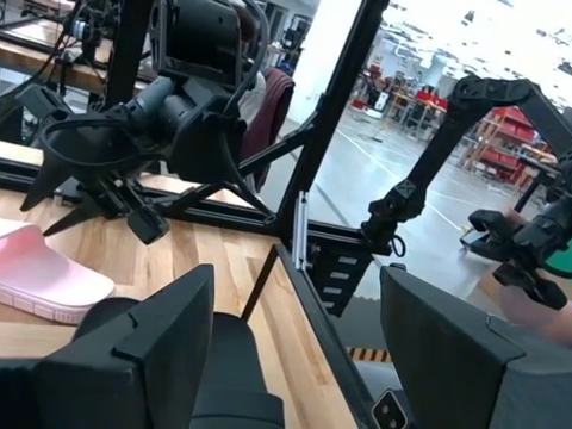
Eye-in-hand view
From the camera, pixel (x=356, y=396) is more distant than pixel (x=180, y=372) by 425 mm.
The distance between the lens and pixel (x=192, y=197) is 721 mm.
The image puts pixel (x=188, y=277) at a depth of 95 mm.
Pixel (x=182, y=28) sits 316 mm from the camera.
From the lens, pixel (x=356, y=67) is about 640 mm away.
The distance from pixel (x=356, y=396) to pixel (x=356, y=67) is 498 mm.
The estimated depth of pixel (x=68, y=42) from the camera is 1649 mm.
